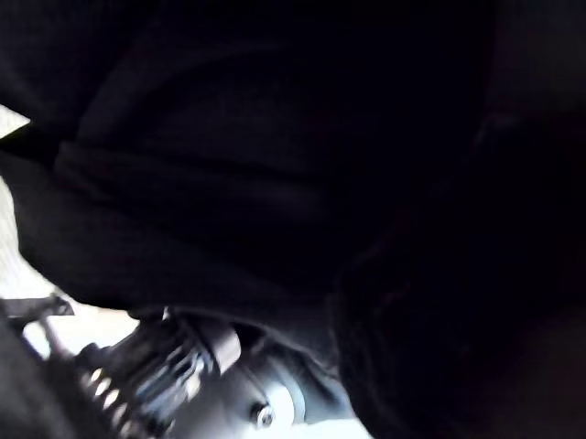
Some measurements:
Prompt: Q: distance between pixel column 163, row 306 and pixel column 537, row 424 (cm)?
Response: approx 7.0 cm

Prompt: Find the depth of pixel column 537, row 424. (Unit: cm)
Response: Close to 3.2 cm.

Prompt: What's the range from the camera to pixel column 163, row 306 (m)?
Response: Approximately 0.067 m.

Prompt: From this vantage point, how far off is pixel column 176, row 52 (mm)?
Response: Pixel column 176, row 52 sits about 54 mm away.

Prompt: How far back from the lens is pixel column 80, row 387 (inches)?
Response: The depth is 3.1 in.

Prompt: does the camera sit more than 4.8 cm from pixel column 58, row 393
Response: yes

